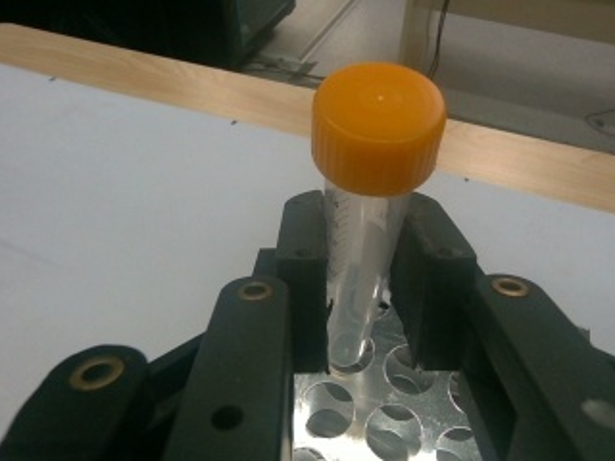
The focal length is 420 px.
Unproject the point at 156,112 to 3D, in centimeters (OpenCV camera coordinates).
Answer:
(-13.4, -10.5, 37.8)

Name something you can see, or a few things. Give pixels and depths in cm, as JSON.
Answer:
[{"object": "tube", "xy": [366, 241], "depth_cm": 7.5}]

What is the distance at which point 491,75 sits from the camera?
5.462 feet

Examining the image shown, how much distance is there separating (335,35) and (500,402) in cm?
209.0

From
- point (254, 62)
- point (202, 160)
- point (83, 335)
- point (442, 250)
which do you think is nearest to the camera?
point (442, 250)

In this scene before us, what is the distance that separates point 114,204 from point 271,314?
277 mm

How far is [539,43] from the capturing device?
6.030ft

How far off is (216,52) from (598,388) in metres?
1.611

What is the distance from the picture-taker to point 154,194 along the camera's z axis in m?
0.312

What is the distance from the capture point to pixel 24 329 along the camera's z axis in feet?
0.803

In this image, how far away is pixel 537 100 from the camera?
1549 millimetres

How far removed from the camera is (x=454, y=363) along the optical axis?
0.083 meters

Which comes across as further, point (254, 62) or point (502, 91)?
point (254, 62)

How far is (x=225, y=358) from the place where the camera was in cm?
5.7

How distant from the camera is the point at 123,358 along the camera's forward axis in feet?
0.198

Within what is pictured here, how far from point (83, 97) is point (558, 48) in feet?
6.750

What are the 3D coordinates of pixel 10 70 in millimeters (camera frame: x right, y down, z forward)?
(-294, -159, 426)

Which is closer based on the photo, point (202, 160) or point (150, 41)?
point (202, 160)
